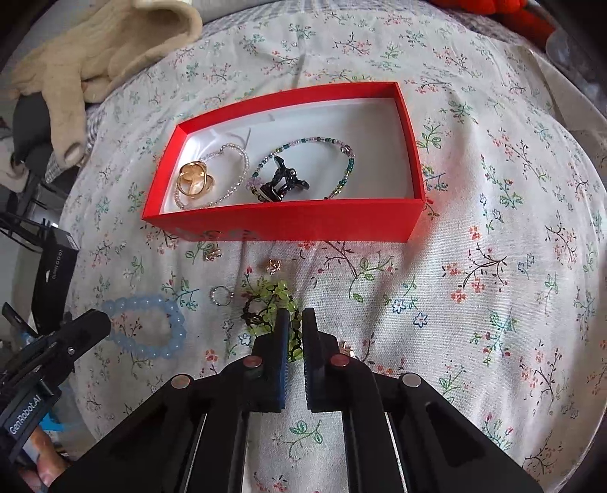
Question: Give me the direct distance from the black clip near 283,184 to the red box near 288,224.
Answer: 2.3 cm

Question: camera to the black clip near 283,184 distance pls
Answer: 12.6 cm

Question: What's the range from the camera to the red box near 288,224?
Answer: 13.4 cm

